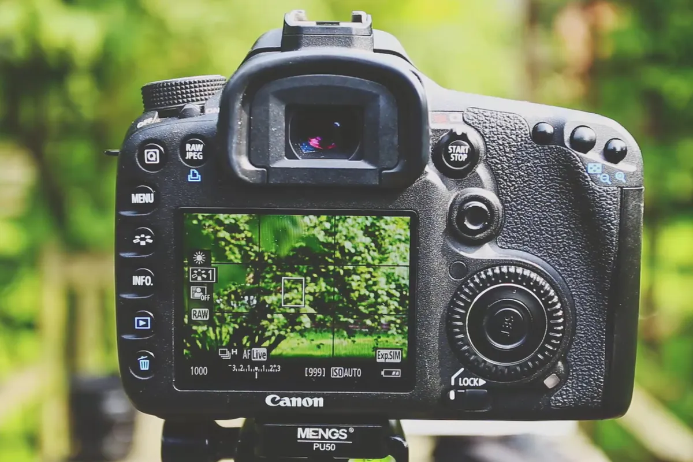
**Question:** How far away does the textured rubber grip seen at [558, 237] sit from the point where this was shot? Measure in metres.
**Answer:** 0.320 m

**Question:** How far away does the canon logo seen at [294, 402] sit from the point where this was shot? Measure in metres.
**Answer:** 0.314 m

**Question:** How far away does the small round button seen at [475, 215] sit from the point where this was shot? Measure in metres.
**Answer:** 0.317 m

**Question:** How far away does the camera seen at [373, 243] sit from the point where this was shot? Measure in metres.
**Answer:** 0.308 m

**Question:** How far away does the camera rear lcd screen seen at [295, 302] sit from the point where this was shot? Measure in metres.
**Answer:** 0.309 m

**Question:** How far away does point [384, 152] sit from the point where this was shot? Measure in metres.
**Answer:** 0.309 m

